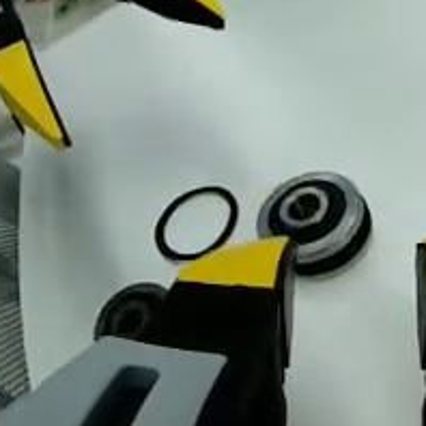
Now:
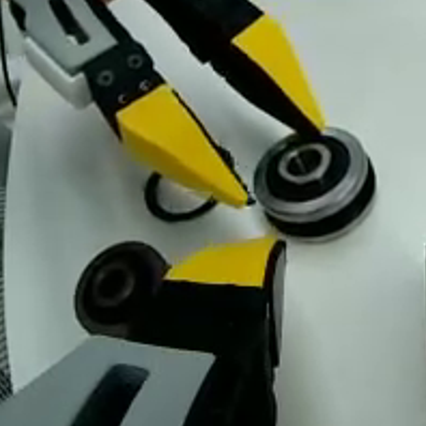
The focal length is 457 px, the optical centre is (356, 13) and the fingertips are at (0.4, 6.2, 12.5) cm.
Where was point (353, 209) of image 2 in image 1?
[351, 249]
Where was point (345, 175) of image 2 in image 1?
[342, 217]
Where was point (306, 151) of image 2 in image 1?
[305, 196]
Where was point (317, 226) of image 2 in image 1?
[318, 266]
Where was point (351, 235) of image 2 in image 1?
[350, 271]
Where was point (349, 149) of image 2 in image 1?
[345, 192]
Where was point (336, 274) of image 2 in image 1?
[338, 306]
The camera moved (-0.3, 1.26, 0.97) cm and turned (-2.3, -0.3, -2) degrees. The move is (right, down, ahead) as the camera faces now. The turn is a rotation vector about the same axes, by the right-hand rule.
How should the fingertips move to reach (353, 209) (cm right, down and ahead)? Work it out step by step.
In image 1: (351, 249)
Lens distortion: too large to triangulate
Depth by eye ≈ 14.3 cm
Right of the camera ≈ -0.1 cm
Down from the camera ≈ 6.6 cm
From the fingertips = (right, down, depth) - fingertips = (-0.1, 6.6, 14.3) - (0.4, 6.2, 12.5) = (-0.5, 0.4, 1.8) cm
Would the fingertips close on that exact spot? no
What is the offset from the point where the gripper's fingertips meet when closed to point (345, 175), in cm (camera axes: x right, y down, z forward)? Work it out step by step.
In image 1: (342, 217)
Lens distortion: too large to triangulate
Depth by eye ≈ 14.8 cm
Right of the camera ≈ -0.4 cm
Down from the camera ≈ 5.5 cm
From the fingertips = (right, down, depth) - fingertips = (-0.4, 5.5, 14.8) - (0.4, 6.2, 12.5) = (-0.8, -0.7, 2.3) cm
Would the fingertips close on that exact spot? no
